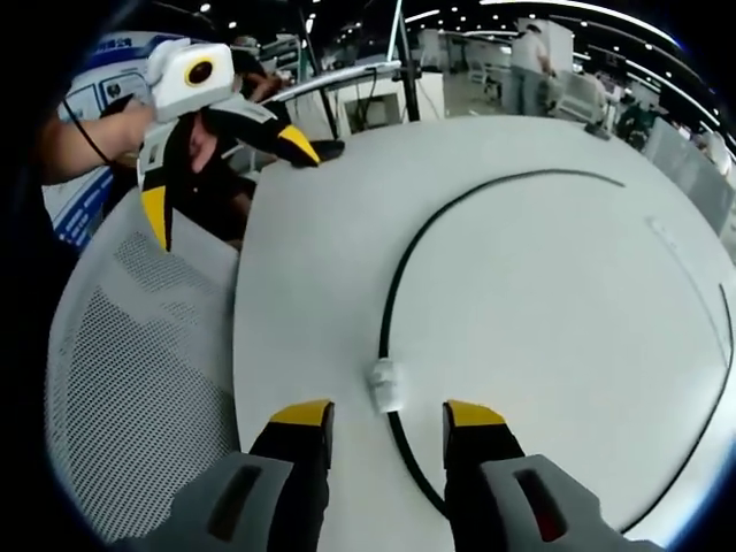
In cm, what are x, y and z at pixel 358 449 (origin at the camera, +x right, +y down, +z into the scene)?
(-1.2, 10.0, 12.4)

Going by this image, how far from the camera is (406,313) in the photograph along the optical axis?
17.7 centimetres

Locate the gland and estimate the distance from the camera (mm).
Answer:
(385,385), 134 mm

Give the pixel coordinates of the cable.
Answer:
[398,275]

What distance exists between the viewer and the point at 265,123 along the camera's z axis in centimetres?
16.3

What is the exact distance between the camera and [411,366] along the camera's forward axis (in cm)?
15.2

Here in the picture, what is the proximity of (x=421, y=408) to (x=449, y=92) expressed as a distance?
4674mm

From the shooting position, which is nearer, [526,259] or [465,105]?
[526,259]

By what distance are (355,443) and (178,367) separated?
0.17 meters

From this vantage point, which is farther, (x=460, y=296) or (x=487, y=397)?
(x=460, y=296)

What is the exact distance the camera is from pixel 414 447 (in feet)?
0.40

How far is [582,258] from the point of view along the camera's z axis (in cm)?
17.7

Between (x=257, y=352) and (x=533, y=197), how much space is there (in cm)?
33.6

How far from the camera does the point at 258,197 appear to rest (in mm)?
340

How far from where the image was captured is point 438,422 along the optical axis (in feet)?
0.42

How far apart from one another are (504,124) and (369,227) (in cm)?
45.8

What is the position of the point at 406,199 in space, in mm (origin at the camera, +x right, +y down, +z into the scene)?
(31, -97, 261)

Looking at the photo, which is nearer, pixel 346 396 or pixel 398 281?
pixel 346 396

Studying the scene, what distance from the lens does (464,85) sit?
10.500ft
